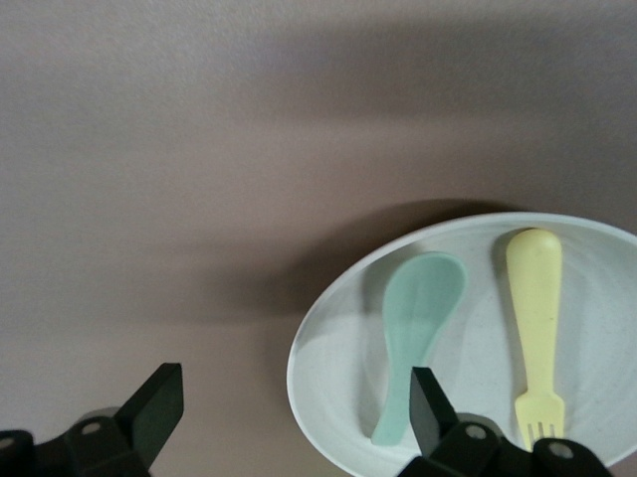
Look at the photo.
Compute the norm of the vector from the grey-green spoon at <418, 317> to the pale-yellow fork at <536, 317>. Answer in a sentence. The distance is about 5.9 centimetres.
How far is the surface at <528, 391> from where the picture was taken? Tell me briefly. Around 21.8 centimetres.
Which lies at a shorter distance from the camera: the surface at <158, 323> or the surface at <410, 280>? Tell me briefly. Looks like the surface at <410, 280>.
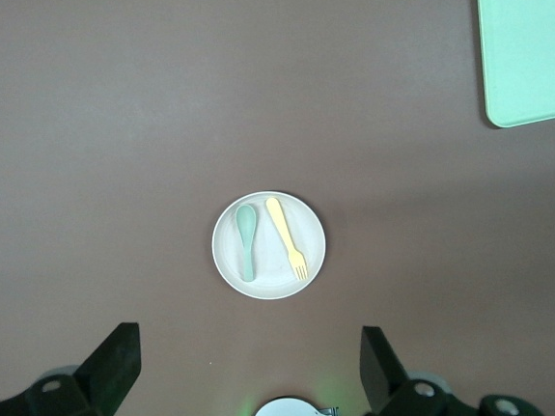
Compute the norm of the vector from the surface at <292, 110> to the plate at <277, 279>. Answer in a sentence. The distance is about 30.2 centimetres.
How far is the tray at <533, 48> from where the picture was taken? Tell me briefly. Around 60.0 centimetres.
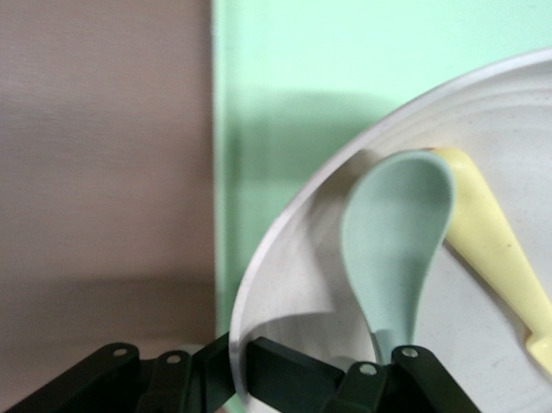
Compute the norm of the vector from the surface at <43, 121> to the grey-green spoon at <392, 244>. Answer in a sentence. The distance is about 15.2 centimetres.
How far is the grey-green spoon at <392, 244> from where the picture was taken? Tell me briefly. Around 13.0 centimetres.
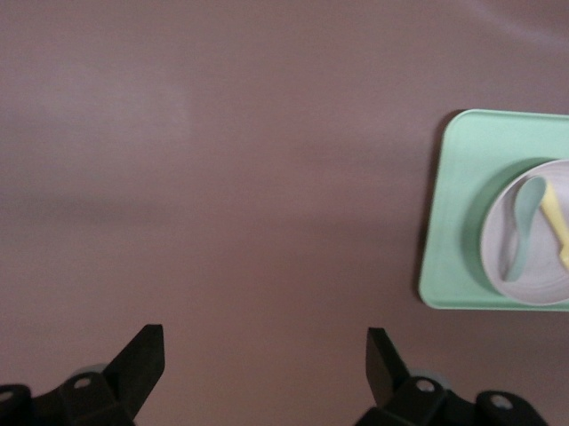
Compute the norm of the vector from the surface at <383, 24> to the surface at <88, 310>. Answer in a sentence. The distance is about 51.1 centimetres.
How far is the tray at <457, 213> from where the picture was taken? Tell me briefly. Around 44.9 centimetres.
